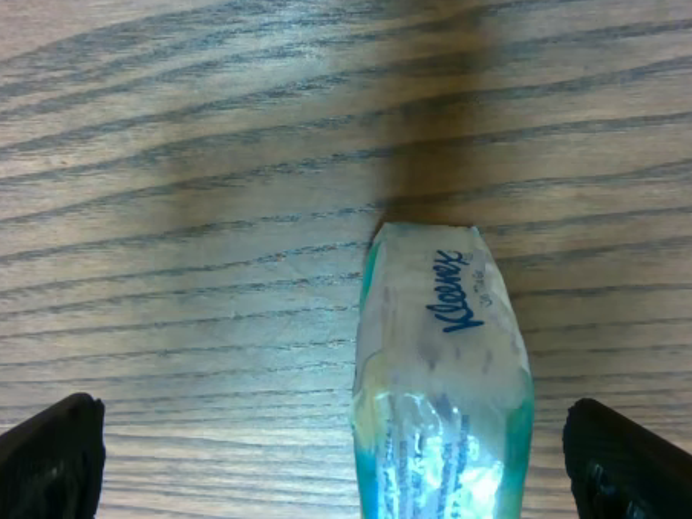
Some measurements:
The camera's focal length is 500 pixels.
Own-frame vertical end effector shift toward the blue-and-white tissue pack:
Up.
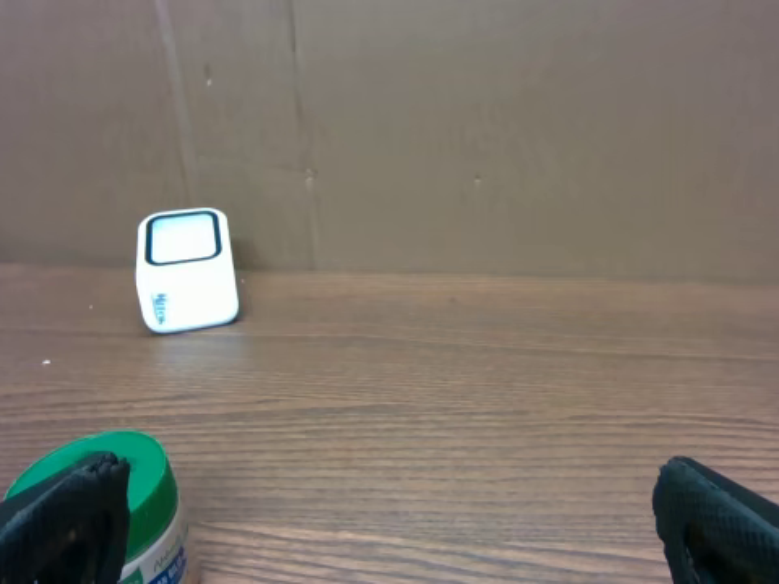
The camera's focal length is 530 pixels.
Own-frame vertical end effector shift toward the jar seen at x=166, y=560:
Down.
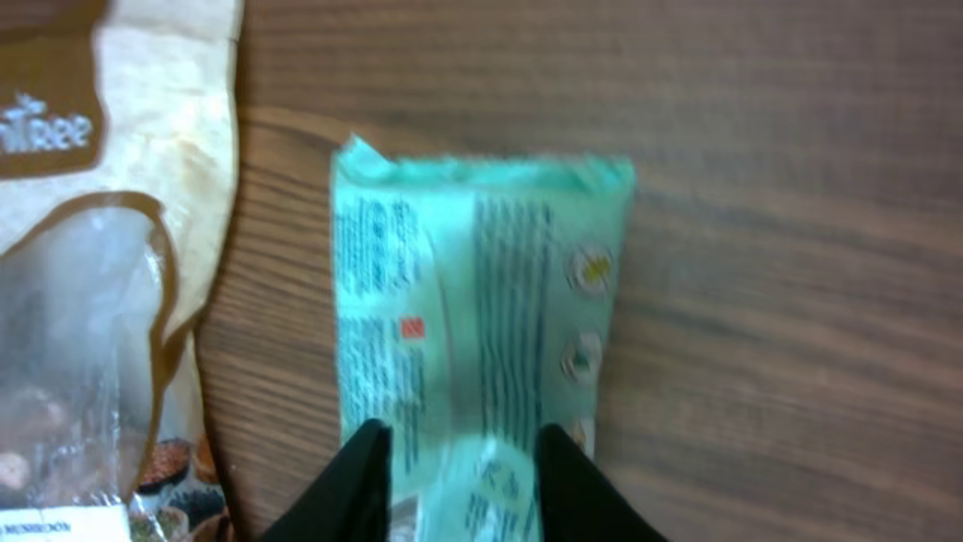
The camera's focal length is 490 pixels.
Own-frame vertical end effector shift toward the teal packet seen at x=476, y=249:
Up.
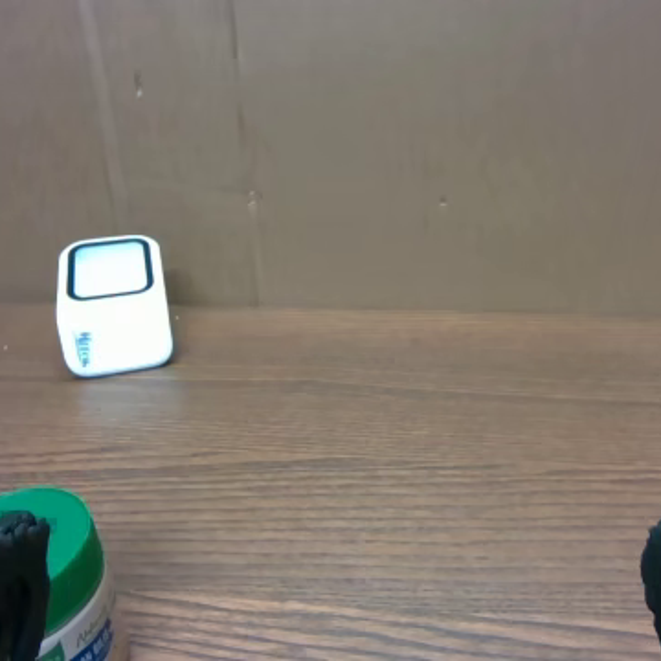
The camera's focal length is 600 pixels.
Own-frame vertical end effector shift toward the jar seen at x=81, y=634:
Down.
